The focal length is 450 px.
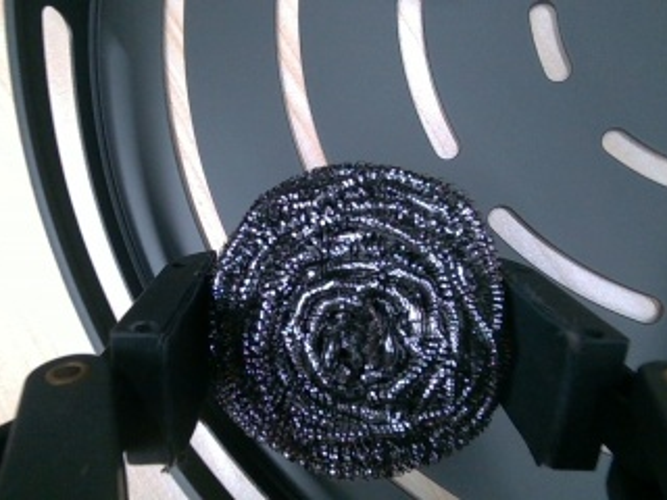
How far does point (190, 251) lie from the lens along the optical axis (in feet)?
0.50

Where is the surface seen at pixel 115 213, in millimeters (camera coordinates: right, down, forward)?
(-75, -13, 151)

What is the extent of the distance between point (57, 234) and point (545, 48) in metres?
0.15

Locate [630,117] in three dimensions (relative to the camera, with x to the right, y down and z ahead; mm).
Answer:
(90, -40, 144)

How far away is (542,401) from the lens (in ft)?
0.24

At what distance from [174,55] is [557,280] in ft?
0.48

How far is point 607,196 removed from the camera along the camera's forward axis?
0.471 feet

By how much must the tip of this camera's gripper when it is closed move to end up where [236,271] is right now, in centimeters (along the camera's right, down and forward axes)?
(-1.6, -0.3, -4.1)

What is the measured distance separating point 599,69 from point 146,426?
158 mm

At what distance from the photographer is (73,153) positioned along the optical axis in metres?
0.16

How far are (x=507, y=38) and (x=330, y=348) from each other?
12.7cm

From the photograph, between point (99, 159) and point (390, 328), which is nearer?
point (390, 328)

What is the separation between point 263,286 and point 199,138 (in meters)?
0.10

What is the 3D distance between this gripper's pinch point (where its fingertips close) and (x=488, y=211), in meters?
0.06

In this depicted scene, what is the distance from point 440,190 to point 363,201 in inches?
0.48

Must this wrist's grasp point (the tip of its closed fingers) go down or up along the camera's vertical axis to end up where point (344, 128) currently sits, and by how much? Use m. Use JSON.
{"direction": "up", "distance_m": 0.047}

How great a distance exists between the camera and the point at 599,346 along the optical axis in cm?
6.7

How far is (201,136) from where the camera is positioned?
0.15 m

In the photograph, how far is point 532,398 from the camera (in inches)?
3.04

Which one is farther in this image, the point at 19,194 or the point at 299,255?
the point at 19,194

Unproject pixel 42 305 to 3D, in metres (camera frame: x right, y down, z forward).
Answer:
(-0.106, 0.020, 0.156)

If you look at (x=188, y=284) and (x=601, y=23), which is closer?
(x=188, y=284)

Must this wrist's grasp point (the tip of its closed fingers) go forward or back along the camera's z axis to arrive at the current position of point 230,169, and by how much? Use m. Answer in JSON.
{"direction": "forward", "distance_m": 0.039}

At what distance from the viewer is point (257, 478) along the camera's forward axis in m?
0.15

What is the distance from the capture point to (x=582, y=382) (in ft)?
0.22
